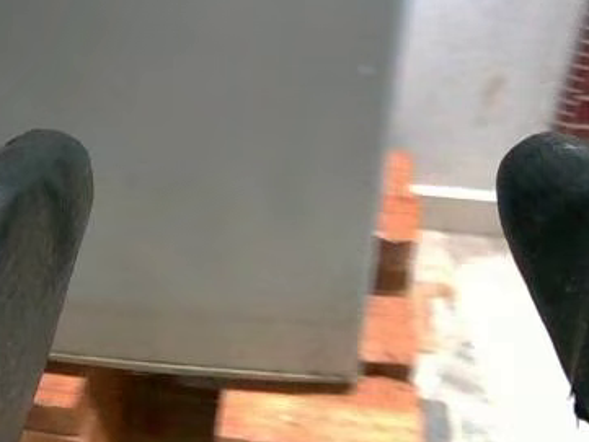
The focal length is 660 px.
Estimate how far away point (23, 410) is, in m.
0.077
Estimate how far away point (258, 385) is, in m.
0.722
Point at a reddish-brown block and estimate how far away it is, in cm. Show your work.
Location: (359, 434)
Endpoints: (217, 413), (423, 436)
Size in the image = √((423 − 217)² + (436 − 413)²) = 207 px
Actual size ≈ 21.6 cm
Distance = focal length × actual size / size in the image = 660 × 21.6 / 207 = 68.9 cm
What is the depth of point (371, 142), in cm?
52.4
